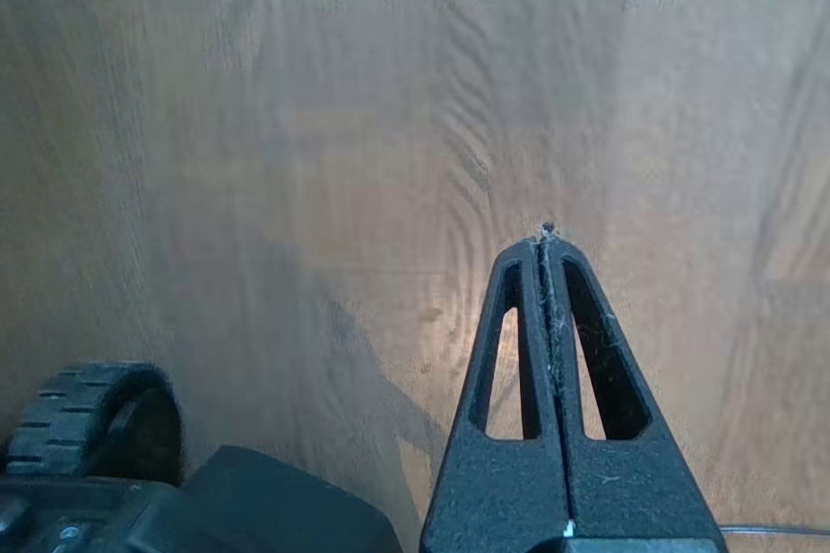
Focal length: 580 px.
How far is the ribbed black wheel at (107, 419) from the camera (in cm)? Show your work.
Physical size: about 12.1 cm
Edge pixels: (23, 415), (180, 424)
Size in the image = sqrt((180 - 23)^2 + (424 - 415)^2) = 157 px
Distance from the camera = focal length * physical size / size in the image = 580 * 12.1 / 157 = 44.7 cm
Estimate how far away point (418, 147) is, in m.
0.43
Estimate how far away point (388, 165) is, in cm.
44.1
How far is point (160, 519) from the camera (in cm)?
34.5
